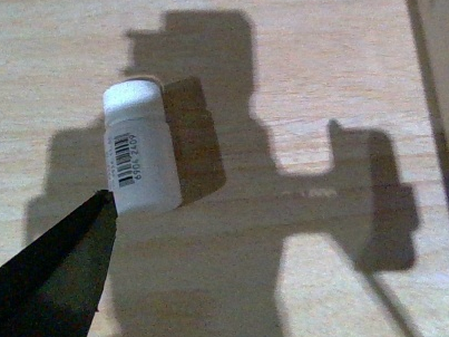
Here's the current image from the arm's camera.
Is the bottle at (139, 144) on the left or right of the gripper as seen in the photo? Left.
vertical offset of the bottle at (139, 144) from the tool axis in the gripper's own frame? 3.8 cm down.
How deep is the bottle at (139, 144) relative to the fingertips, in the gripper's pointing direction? 8.0 cm.
